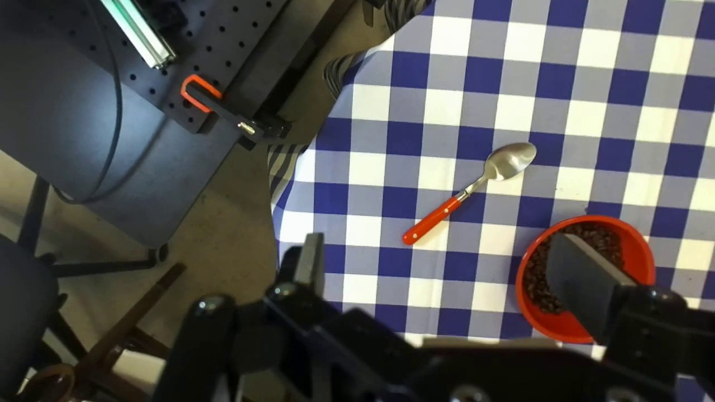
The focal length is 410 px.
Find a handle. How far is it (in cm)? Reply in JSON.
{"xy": [413, 235], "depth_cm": 52.9}
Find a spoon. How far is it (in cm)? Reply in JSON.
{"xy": [510, 158], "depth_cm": 51.0}
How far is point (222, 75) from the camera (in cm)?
47.3
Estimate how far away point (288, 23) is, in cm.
47.2
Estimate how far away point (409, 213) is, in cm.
53.2
